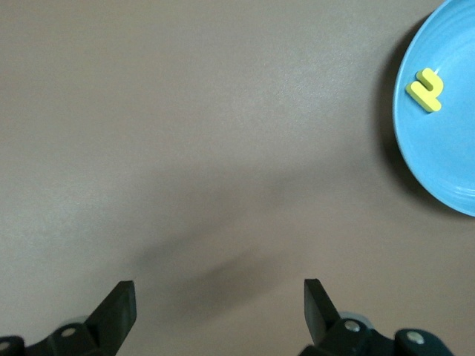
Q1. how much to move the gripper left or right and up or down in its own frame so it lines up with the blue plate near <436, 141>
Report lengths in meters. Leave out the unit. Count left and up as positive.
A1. (-0.188, 0.083)

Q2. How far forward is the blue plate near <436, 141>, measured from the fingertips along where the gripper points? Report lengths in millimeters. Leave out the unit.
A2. 100

